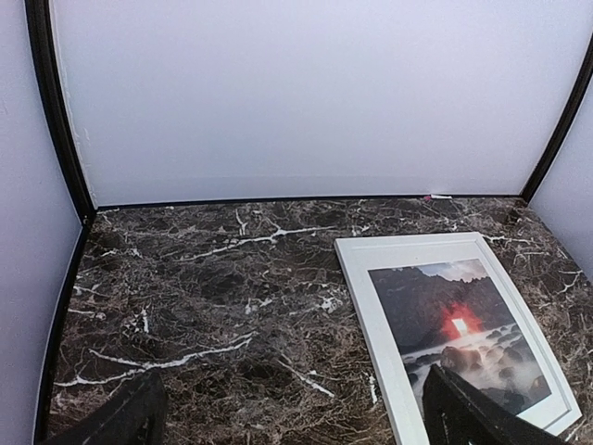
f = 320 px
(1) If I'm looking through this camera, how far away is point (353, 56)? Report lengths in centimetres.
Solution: About 48.3 cm
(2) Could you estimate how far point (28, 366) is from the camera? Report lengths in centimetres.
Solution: About 29.8 cm
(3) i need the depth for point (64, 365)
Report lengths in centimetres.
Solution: About 32.3 cm
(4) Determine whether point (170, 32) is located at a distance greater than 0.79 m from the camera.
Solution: Nope
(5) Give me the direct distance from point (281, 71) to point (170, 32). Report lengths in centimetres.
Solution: About 19.2 cm
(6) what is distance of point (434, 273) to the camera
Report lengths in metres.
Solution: About 0.521 m
